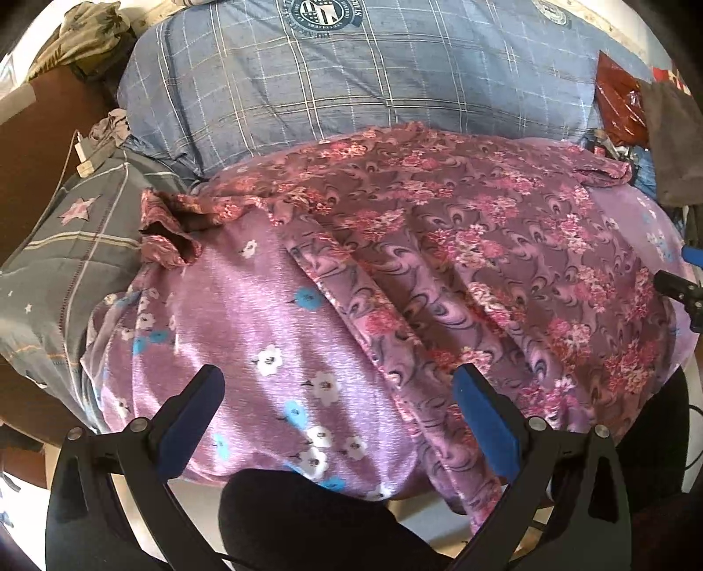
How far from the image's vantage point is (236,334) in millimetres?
216

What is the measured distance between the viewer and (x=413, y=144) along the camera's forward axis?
36.4 centimetres

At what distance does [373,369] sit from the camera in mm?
181

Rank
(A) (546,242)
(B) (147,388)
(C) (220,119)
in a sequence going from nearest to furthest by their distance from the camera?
1. (B) (147,388)
2. (A) (546,242)
3. (C) (220,119)

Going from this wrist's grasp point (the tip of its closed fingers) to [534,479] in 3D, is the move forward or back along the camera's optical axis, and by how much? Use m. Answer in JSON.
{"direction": "back", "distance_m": 0.090}

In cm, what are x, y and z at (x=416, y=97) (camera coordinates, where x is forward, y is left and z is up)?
(41.2, -14.6, 36.9)

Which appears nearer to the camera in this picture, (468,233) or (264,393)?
(264,393)

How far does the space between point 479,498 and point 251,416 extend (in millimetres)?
172

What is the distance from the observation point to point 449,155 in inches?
13.17

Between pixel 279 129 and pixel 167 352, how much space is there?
0.444m

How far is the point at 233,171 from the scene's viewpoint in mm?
440

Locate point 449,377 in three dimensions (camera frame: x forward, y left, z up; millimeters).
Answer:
(168, -74, -60)

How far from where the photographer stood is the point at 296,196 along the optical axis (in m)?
0.279

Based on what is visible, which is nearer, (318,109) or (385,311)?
(385,311)

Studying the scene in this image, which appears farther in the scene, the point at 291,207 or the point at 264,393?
the point at 291,207

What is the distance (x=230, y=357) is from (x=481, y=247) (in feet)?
0.788

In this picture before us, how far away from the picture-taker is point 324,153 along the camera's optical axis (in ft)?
1.210

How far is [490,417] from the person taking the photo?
2.84 inches

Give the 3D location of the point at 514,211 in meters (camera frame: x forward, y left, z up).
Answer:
(0.245, -0.192, 0.085)

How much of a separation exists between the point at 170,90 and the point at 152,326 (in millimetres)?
507

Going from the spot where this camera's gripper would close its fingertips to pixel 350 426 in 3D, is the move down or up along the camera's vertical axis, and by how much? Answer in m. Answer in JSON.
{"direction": "down", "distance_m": 0.062}

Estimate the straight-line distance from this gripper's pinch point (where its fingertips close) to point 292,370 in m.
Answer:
0.073

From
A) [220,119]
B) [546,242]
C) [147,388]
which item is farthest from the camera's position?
[220,119]

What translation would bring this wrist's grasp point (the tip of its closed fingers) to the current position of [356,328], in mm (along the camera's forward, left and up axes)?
(53, -11, 7)

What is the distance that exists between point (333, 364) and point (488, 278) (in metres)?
0.145

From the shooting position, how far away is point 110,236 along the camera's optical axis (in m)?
0.287

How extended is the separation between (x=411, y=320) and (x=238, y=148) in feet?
1.601
